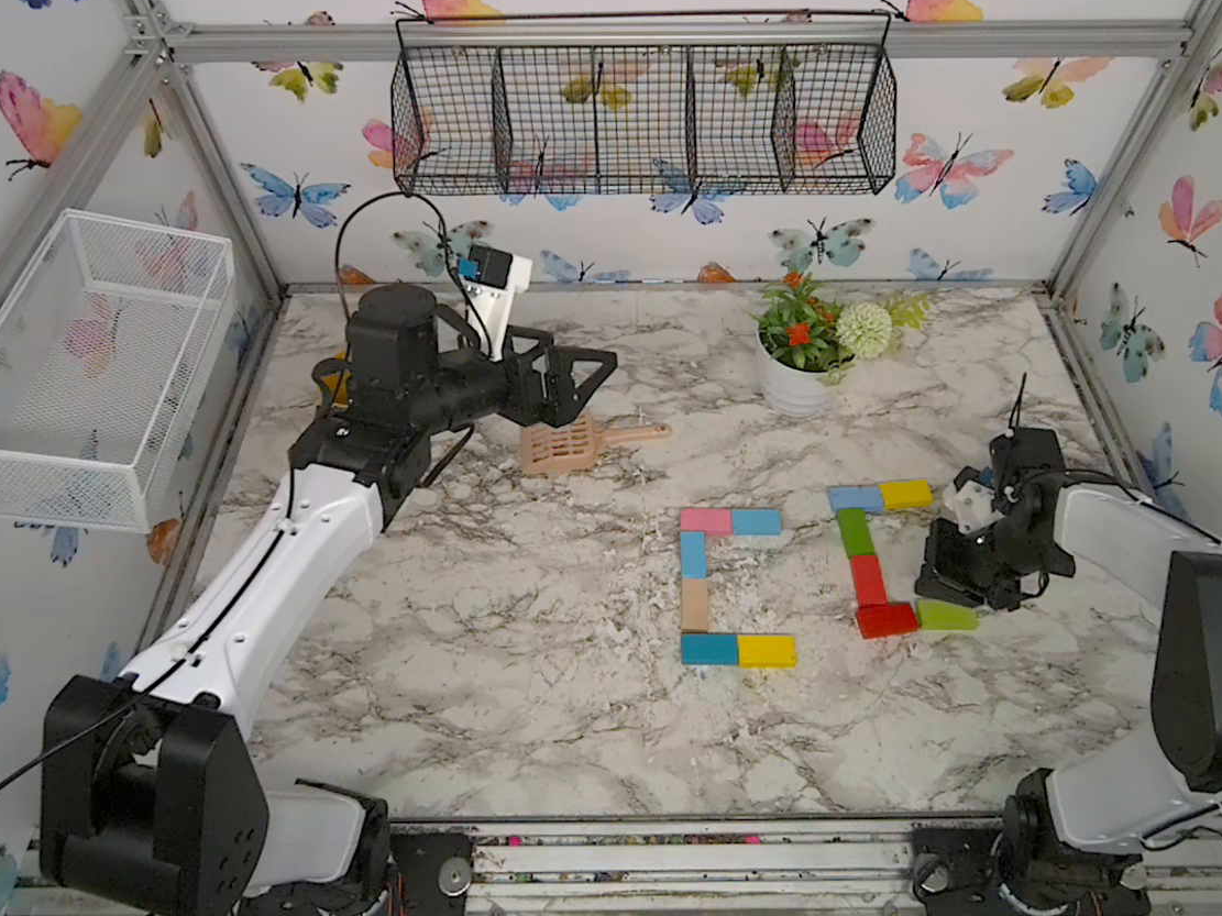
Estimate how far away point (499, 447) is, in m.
1.057
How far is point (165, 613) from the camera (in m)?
0.970
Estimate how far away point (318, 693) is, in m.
0.864
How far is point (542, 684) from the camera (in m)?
0.868
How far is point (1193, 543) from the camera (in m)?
0.538
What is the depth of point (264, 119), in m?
1.046
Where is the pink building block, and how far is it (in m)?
(715, 522), 0.979 m
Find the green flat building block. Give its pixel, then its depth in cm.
(856, 532), 98.8 cm
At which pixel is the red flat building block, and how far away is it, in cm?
(870, 586), 93.6 cm
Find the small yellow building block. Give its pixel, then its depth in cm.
(751, 651), 88.2 cm
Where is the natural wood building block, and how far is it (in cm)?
(695, 595), 92.1 cm
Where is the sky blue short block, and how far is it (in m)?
(745, 522), 0.984 m
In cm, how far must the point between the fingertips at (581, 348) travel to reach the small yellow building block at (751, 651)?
38.2
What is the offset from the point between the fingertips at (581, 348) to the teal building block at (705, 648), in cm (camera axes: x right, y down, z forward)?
12.7, 32.0, 11.7
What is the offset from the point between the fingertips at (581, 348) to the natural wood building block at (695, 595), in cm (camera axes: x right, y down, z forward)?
11.9, 27.2, 14.8
